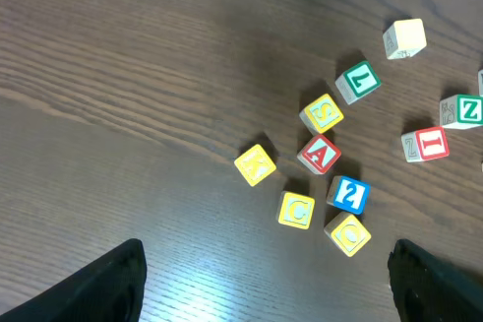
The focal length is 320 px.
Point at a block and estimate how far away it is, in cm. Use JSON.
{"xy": [403, 36], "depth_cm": 32.5}
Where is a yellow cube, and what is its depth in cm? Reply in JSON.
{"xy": [255, 164], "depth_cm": 30.5}
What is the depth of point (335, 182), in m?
0.32
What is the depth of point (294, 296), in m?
0.32
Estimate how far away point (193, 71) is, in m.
0.34
